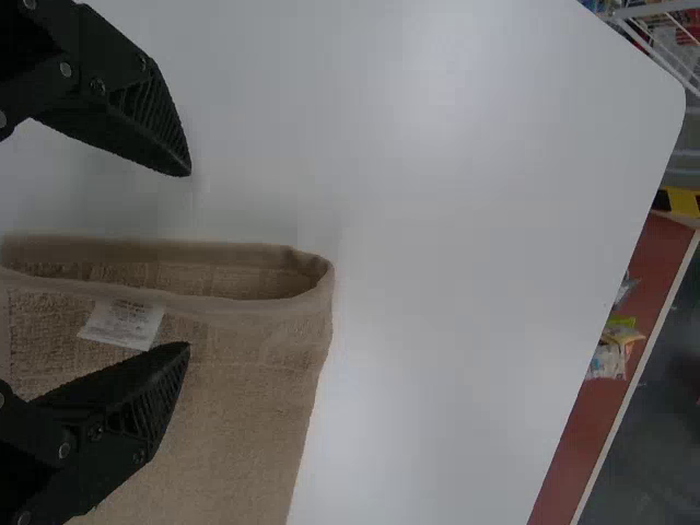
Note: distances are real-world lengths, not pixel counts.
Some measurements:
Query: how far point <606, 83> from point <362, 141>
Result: About 22.9 centimeters.
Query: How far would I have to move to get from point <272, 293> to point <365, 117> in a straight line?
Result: About 11.3 centimeters.
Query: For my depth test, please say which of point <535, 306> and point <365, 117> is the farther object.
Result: Point <535, 306>.
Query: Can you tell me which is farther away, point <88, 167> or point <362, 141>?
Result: Point <362, 141>.
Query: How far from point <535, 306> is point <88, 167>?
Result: About 35.3 centimeters.
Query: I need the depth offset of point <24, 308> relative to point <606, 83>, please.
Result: About -15.8 centimeters.
